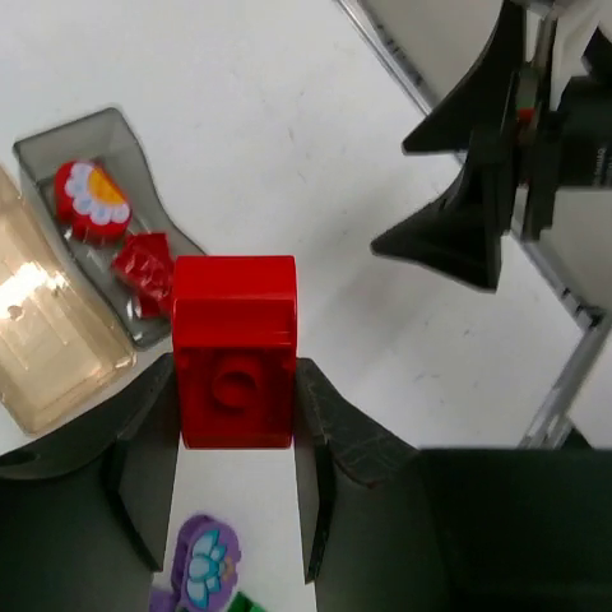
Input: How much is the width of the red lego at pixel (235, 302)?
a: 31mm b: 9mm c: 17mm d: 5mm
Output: a
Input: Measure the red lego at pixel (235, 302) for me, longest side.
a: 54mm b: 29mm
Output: a
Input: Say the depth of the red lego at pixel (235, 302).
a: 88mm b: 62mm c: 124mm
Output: c
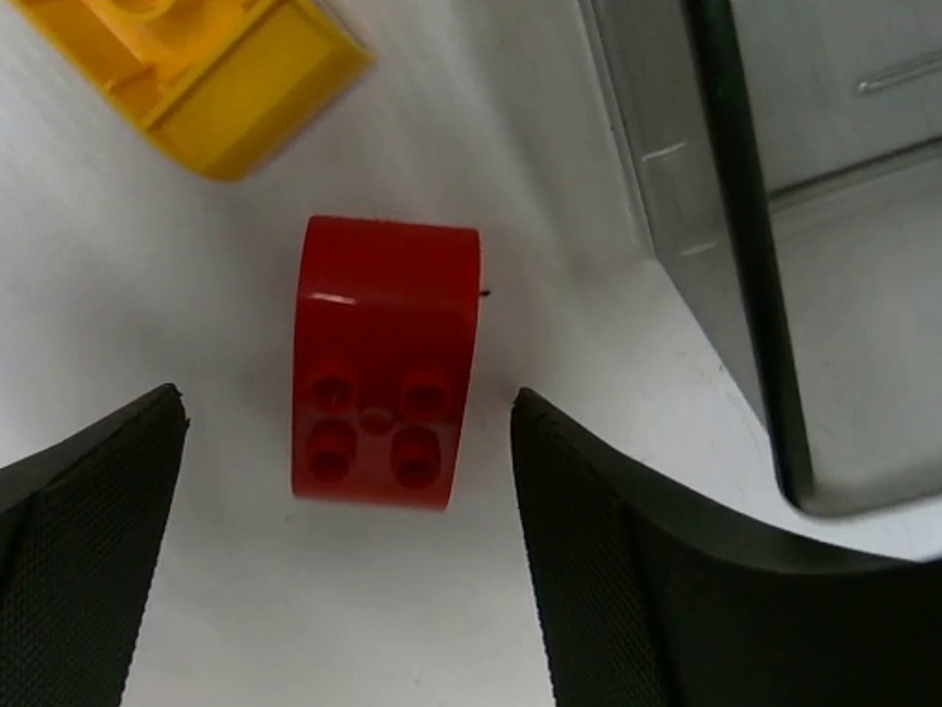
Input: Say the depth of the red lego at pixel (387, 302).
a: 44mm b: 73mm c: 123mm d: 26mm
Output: c
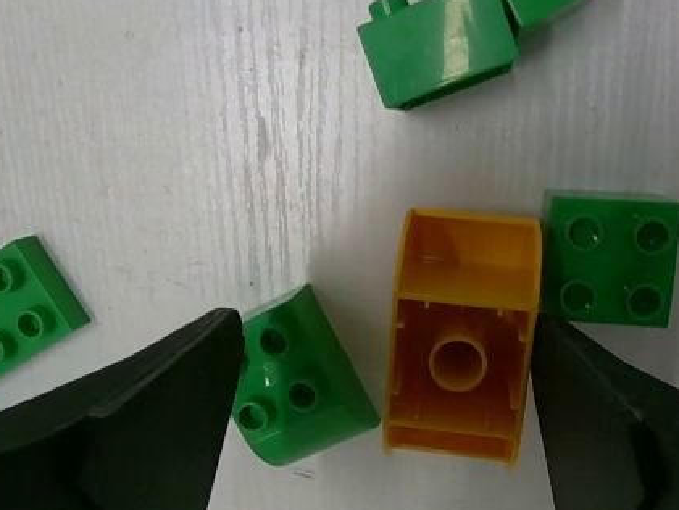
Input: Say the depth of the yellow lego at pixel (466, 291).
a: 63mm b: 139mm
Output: b
